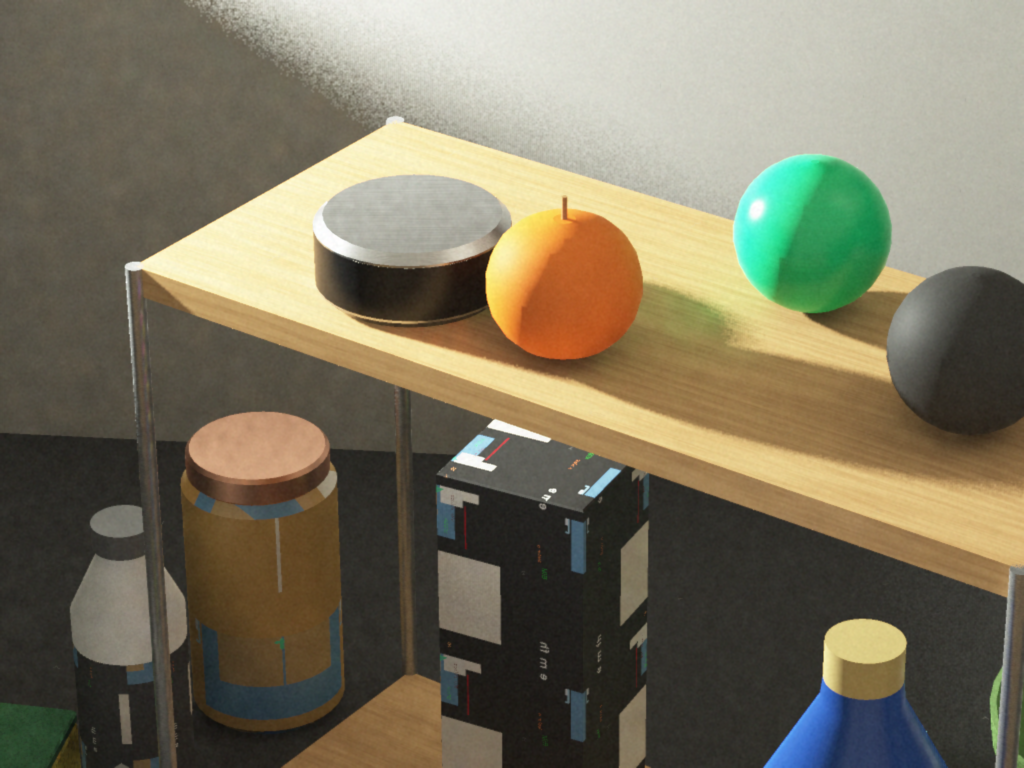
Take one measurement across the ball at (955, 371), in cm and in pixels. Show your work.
Actual size ≈ 6.5 cm
Endpoints: (955, 267), (955, 433)
Size in pixels = 433 - 267 = 166 px
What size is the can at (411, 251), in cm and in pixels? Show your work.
Actual size ≈ 7.7 cm
Endpoints: (314, 251), (493, 251)
Size in pixels = 493 - 314 = 179 px
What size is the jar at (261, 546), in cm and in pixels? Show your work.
Actual size ≈ 16.4 cm
Endpoints: (256, 412), (268, 733)
Size in pixels = √((268 - 256)² + (733 - 412)²) = 321 px
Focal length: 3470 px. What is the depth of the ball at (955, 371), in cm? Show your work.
Distance from the camera = focal length × actual size / size in pixels = 3470 × 6.5 / 166 = 135.9 cm
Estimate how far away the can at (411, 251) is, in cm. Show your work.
Distance from the camera = focal length × actual size / size in pixels = 3470 × 7.7 / 179 = 149.3 cm
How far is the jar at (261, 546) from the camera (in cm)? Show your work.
Distance from the camera = focal length × actual size / size in pixels = 3470 × 16.4 / 321 = 177.3 cm
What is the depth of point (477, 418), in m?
2.01
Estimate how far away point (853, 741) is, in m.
1.28
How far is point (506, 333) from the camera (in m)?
1.43
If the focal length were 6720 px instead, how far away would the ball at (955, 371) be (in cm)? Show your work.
Distance from the camera = focal length × actual size / size in pixels = 6720 × 6.5 / 166 = 263.1 cm
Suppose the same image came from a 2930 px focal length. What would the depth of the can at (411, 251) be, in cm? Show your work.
Distance from the camera = focal length × actual size / size in pixels = 2930 × 7.7 / 179 = 126.0 cm
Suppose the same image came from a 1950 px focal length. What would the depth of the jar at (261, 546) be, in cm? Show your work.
Distance from the camera = focal length × actual size / size in pixels = 1950 × 16.4 / 321 = 99.6 cm
